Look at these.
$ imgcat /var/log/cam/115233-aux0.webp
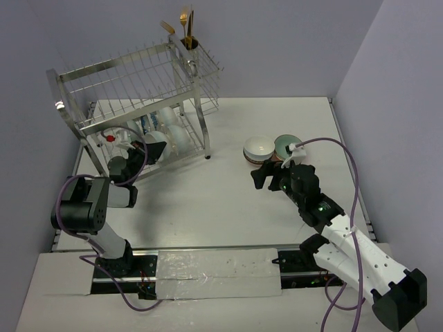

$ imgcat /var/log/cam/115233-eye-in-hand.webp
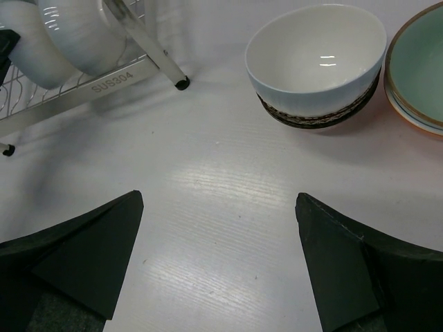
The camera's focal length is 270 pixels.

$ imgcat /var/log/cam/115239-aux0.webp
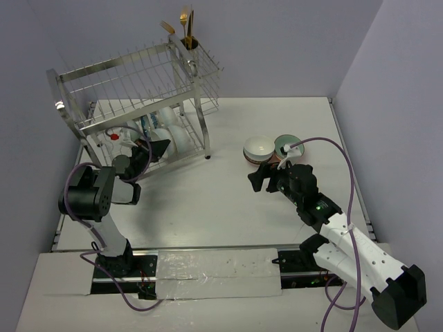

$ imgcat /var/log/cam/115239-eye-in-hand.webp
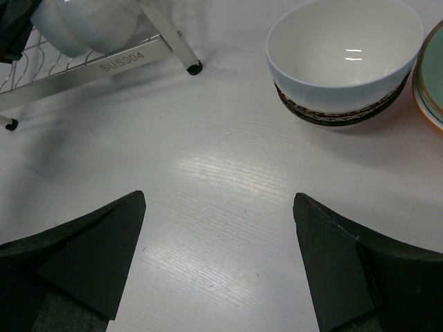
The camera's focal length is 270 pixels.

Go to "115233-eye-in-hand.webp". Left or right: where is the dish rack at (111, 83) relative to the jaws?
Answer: left
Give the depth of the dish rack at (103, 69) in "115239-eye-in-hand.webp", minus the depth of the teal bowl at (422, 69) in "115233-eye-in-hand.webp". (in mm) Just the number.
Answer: 91
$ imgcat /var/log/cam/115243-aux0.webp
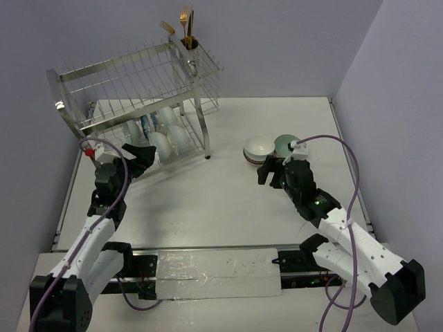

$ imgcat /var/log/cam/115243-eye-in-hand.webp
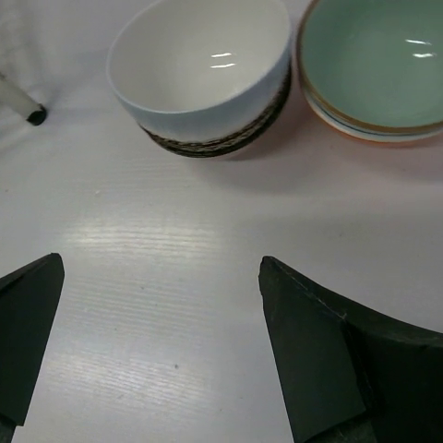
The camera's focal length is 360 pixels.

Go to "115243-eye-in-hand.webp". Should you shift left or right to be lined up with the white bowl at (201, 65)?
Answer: right
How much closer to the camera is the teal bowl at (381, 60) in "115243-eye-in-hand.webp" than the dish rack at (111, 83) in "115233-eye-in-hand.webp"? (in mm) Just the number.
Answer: 87
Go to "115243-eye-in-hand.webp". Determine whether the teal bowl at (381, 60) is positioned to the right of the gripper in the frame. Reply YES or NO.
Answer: YES
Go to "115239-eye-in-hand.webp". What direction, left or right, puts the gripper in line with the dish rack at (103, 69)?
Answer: left
